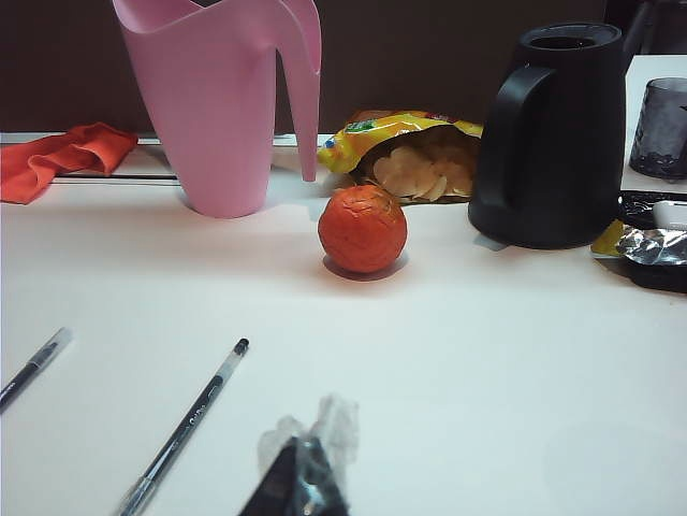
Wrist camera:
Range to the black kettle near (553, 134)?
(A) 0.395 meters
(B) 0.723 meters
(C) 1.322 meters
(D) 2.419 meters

(A)

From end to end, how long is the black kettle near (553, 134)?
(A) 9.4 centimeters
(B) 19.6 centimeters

(B)

